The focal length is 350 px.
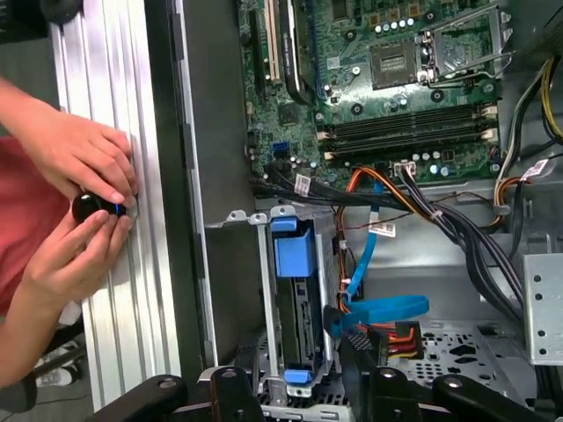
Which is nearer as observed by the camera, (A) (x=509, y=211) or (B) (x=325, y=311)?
(B) (x=325, y=311)

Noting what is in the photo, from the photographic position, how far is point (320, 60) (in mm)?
361

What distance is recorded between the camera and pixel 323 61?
0.361 m

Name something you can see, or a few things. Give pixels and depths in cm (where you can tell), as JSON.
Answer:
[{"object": "blue flat cable", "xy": [383, 307]}, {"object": "small black knob", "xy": [87, 207], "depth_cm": 42.2}]

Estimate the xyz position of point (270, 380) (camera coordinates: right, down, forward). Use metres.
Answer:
(-0.006, 0.116, 0.244)

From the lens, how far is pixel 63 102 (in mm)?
500

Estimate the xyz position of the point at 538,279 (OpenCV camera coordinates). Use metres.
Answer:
(0.140, 0.035, 0.186)

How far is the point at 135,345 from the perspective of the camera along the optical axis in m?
0.479

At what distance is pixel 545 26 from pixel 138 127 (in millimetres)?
431

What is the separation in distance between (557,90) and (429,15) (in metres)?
0.132

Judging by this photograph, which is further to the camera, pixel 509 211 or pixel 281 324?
pixel 509 211

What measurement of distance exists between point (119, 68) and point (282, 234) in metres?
0.377

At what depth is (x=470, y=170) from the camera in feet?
1.059

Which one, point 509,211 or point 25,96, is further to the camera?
point 25,96

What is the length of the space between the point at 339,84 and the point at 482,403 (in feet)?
1.049

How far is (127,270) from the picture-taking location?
1.564 ft

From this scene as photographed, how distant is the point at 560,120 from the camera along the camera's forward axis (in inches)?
12.08

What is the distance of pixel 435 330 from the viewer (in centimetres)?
35.1
